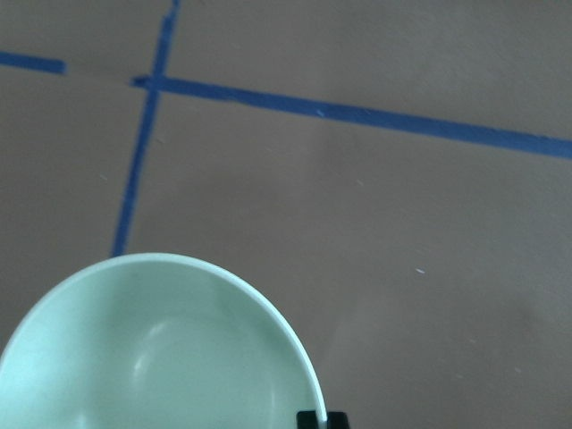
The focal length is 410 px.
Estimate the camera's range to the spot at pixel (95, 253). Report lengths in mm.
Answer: About 304 mm.
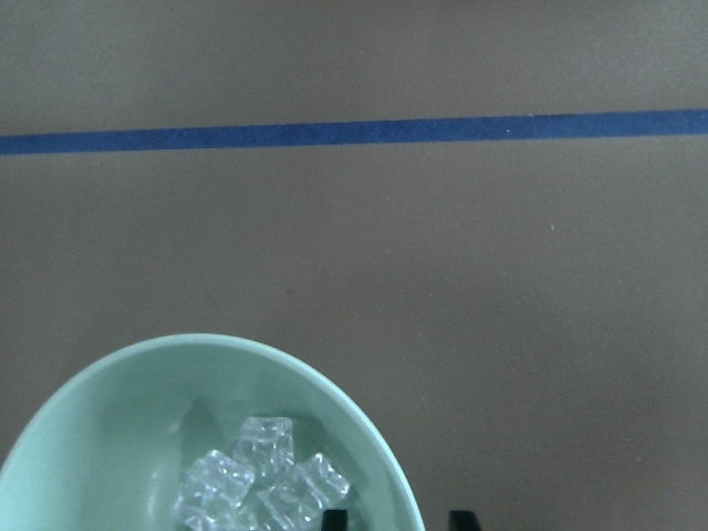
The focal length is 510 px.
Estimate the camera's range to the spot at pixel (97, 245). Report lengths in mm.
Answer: About 226 mm.
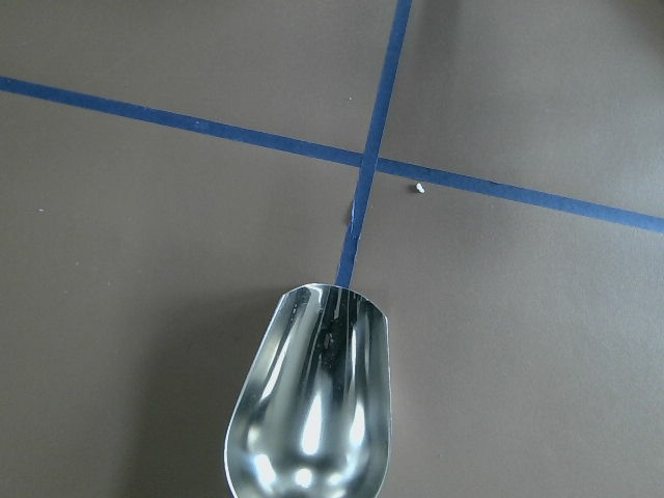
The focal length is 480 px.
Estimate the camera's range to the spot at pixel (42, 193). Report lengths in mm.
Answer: About 332 mm.
